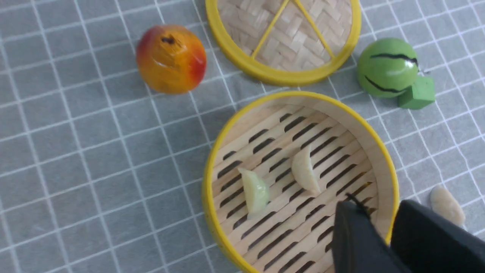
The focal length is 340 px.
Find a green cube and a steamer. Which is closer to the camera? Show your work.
Green cube: at (417, 93), depth ≈ 44.8 cm
Steamer: at (207, 182), depth ≈ 34.6 cm
Depths: 34.6 < 44.8
Closer: steamer
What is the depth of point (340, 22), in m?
0.46
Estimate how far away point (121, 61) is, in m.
0.42
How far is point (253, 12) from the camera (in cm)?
43.9
